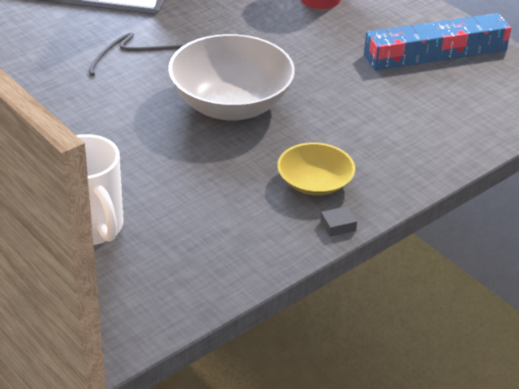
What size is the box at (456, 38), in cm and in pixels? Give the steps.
Real span ≈ 19.7 cm
Opposite edges: (364, 51), (510, 31)
Apparent span = √((510 − 364)² + (51 − 31)²) = 147 px
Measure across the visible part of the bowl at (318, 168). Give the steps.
Real span ≈ 8.6 cm
Opposite edges: (278, 168), (354, 168)
Apparent span = 354 − 278 = 76 px
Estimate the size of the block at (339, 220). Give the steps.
Real span ≈ 3.5 cm
Opposite edges: (323, 224), (354, 217)
Apparent span = √((354 − 323)² + (224 − 217)²) = 32 px
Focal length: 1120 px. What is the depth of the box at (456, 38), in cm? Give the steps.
Distance from the camera = focal length × real span ÷ apparent span = 1120 × 19.7 ÷ 147 = 150.1 cm
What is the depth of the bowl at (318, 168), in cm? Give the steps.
Distance from the camera = focal length × real span ÷ apparent span = 1120 × 8.6 ÷ 76 = 126.7 cm
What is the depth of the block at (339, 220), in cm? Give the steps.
Distance from the camera = focal length × real span ÷ apparent span = 1120 × 3.5 ÷ 32 = 122.5 cm
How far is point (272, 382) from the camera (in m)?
2.009
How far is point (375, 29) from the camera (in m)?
1.541
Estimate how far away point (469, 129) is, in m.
1.372
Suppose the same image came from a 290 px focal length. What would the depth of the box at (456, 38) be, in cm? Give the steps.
Distance from the camera = focal length × real span ÷ apparent span = 290 × 19.7 ÷ 147 = 38.9 cm
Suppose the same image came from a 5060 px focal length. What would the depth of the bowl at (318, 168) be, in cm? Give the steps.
Distance from the camera = focal length × real span ÷ apparent span = 5060 × 8.6 ÷ 76 = 572.6 cm
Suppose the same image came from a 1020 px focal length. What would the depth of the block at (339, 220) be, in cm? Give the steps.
Distance from the camera = focal length × real span ÷ apparent span = 1020 × 3.5 ÷ 32 = 111.6 cm
